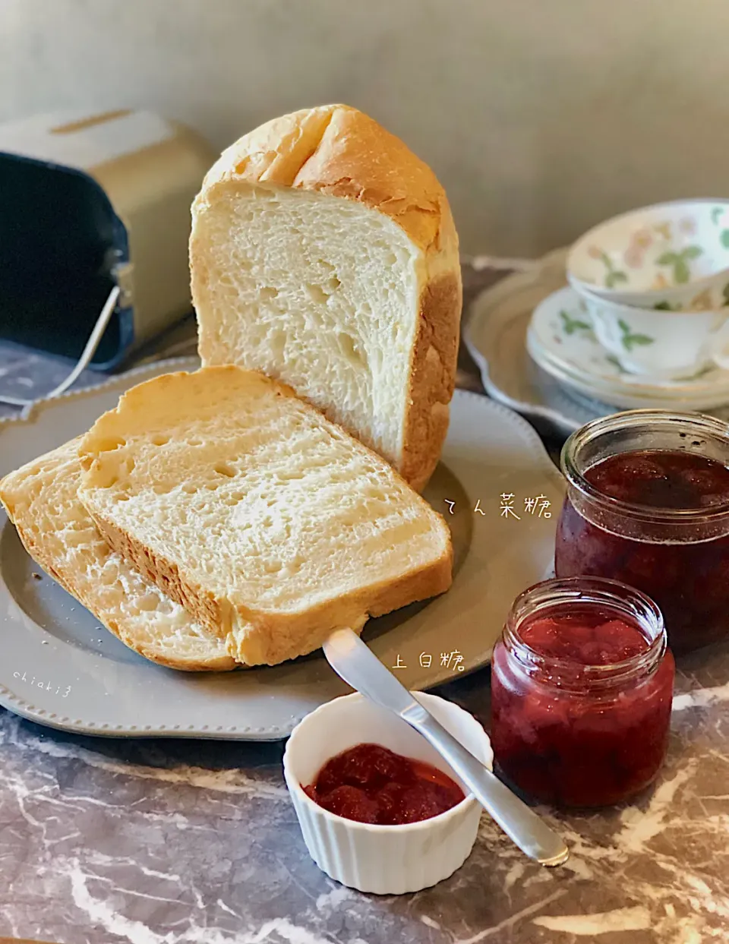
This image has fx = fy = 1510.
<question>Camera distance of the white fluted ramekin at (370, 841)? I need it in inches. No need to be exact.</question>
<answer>about 18 inches</answer>
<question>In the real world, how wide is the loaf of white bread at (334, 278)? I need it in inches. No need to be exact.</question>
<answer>about 4 inches</answer>
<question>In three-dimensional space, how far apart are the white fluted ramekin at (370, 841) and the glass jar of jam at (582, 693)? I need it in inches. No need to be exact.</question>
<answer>about 3 inches</answer>
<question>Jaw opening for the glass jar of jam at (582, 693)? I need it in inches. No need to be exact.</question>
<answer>about 2 inches</answer>
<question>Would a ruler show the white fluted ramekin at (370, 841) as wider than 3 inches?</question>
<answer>no</answer>
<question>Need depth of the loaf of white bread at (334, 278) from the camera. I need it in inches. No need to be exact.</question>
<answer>about 25 inches</answer>
